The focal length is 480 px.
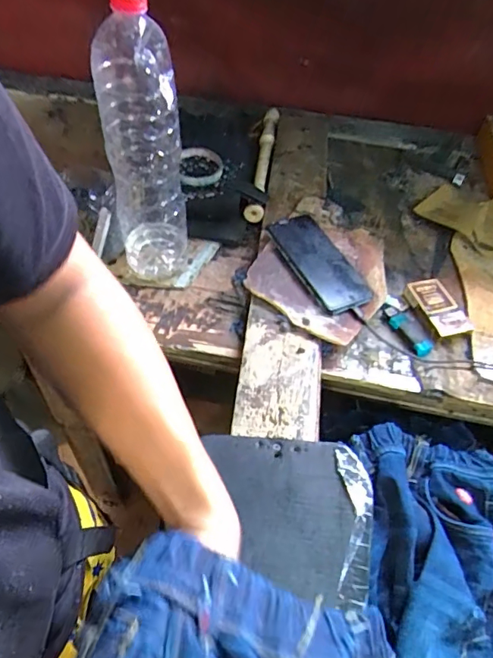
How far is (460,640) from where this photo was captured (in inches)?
18.88

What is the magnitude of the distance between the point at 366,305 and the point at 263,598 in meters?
0.40

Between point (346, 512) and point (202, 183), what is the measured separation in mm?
547

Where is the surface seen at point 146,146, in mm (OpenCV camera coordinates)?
(-112, -203, 556)

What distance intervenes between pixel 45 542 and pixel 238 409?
9.52 inches

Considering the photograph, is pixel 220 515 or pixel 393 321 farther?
pixel 393 321

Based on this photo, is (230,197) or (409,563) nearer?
(409,563)

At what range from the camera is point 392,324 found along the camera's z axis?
0.64m

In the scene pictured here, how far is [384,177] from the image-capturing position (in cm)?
86.0

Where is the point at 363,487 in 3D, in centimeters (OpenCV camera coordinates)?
(11.7, 15.8, 46.5)

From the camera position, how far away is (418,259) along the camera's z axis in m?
0.75

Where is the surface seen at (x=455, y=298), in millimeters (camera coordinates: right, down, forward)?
(298, -43, 686)

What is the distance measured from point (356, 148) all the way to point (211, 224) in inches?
13.93

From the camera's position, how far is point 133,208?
63.0 cm

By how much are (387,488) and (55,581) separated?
13.56 inches

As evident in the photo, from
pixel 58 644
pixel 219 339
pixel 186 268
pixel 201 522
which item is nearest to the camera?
pixel 201 522

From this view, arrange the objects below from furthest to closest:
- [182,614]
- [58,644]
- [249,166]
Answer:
[249,166] → [58,644] → [182,614]

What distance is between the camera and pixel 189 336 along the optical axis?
0.62 meters

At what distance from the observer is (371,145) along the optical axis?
941mm

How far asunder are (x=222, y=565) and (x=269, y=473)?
0.16 meters

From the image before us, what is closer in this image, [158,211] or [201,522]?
[201,522]

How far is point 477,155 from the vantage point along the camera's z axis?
2.989ft

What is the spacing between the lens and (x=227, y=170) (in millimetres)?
801
